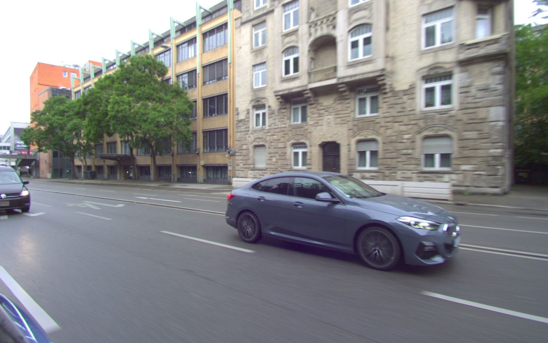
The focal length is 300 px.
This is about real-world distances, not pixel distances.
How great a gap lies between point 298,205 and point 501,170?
47.9 feet

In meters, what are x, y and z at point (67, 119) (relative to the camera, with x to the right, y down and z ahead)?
(-33.96, -8.33, 48.84)

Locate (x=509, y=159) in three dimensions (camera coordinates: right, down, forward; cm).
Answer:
(1193, -60, 1589)

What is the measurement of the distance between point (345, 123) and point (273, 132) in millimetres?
6226

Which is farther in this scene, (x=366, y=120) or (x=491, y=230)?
(x=366, y=120)

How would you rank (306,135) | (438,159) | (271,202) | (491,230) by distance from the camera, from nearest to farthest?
1. (271,202)
2. (491,230)
3. (438,159)
4. (306,135)

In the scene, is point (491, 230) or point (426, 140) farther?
point (426, 140)

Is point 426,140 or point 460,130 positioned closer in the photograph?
point 460,130

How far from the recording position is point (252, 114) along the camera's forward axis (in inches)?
1025

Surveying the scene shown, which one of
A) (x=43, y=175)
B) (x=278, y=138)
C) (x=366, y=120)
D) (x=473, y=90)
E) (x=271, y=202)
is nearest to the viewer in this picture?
(x=271, y=202)

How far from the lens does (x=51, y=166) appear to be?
6530 centimetres

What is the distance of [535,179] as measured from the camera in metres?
29.8

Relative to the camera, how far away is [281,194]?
6.85 m

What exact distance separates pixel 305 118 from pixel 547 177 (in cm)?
2203

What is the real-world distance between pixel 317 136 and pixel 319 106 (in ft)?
6.85

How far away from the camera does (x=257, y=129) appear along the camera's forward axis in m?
25.5

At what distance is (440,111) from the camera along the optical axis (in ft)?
55.8

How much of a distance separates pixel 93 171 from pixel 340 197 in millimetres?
66851

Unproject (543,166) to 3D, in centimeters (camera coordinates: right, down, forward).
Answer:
(2341, -41, 2727)

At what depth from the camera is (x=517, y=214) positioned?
1034 centimetres

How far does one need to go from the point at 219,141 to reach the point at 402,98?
23.5 m

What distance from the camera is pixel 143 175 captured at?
4945 cm

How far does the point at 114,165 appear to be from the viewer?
54541mm
